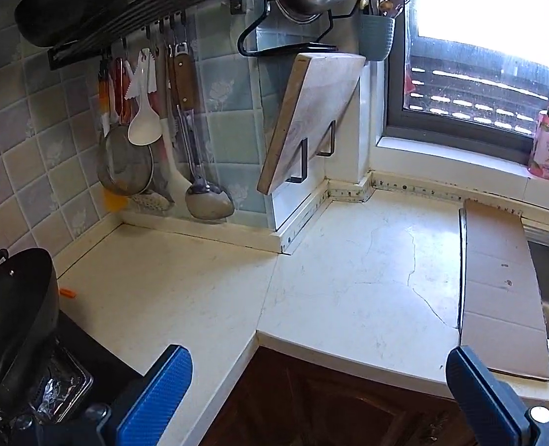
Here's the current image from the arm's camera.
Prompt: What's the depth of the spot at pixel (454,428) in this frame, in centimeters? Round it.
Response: about 36 cm

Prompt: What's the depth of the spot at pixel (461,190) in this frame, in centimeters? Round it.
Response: about 69 cm

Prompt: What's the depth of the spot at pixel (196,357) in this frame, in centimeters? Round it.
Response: about 40 cm

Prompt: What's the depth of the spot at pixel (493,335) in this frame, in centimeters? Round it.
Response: about 34 cm

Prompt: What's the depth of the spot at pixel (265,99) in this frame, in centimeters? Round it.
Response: about 46 cm

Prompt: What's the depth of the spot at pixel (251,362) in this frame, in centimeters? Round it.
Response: about 45 cm

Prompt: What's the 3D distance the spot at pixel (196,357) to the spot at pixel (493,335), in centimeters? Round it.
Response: about 45 cm

